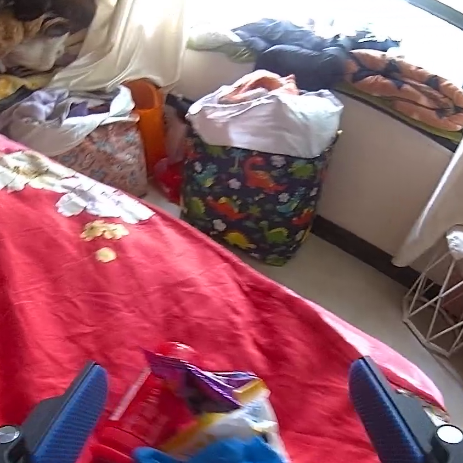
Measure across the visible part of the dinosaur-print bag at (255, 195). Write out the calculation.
True span ≈ 49.0 cm
Opposite edges: (182, 187), (317, 202)
Span in pixels = √((317 - 182)² + (202 - 187)²) = 136 px
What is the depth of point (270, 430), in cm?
17.5
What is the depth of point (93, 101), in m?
1.073
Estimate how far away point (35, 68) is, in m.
1.075
